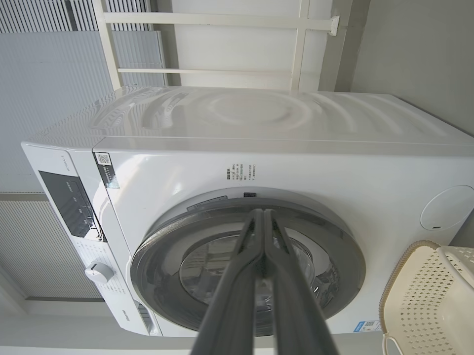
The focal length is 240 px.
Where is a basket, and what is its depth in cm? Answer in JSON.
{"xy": [464, 307], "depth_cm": 48.0}
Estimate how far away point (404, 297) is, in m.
0.51
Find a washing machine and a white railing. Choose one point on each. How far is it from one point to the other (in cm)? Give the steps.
Washing machine: pixel (172, 158), depth ~ 36.0 cm
White railing: pixel (303, 23), depth ~ 92.0 cm
Difference in the image plane ~ 64.7 cm
Depth difference = 92.0 - 36.0 = 56.0 cm
Straight-line distance = sqrt(difference in the image plane**2 + depth difference**2) = sqrt(64.7**2 + 56.0**2) = 85.6 cm
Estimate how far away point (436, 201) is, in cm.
40.8
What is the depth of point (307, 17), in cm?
91.4
